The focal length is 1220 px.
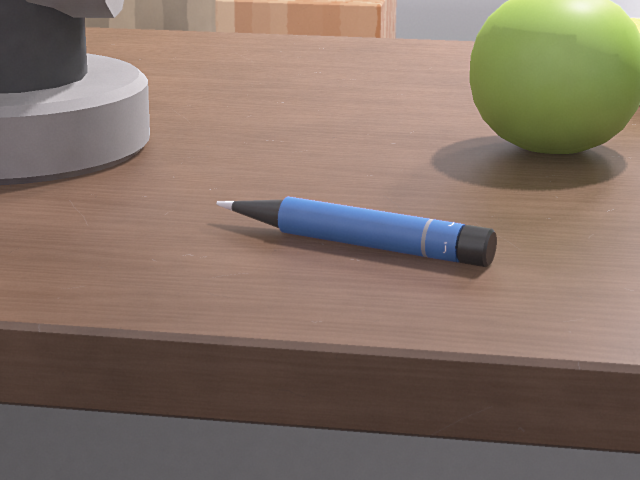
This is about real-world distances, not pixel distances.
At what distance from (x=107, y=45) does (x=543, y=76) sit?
394 millimetres

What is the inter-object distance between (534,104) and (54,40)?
0.718 feet

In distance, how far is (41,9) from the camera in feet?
1.77

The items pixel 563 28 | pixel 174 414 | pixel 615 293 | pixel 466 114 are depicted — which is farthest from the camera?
pixel 466 114

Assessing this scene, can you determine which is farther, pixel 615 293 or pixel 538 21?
pixel 538 21

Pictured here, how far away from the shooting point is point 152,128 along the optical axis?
0.63 meters

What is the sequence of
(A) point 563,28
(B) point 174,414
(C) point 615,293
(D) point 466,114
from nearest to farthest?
(B) point 174,414 < (C) point 615,293 < (A) point 563,28 < (D) point 466,114

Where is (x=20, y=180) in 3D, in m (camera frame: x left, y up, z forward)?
(0.130, 0.026, 0.530)

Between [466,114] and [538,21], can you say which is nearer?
[538,21]

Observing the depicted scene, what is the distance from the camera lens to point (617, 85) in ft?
1.81

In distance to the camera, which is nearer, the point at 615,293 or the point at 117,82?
the point at 615,293

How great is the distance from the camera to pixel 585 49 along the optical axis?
544 millimetres

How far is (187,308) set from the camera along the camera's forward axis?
0.40m

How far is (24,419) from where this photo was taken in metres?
1.96

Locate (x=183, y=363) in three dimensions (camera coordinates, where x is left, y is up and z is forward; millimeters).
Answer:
(43, -39, 384)

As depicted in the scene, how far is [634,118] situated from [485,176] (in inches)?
5.89

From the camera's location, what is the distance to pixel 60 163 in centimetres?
53.4

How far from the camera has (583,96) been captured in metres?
0.55

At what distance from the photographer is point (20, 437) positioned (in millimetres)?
1903

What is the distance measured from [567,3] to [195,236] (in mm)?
211

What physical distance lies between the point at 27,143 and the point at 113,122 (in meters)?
0.04

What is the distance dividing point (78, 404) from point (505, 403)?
0.14 m

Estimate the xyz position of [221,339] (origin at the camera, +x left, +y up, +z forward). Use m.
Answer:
(0.031, -0.031, 0.381)
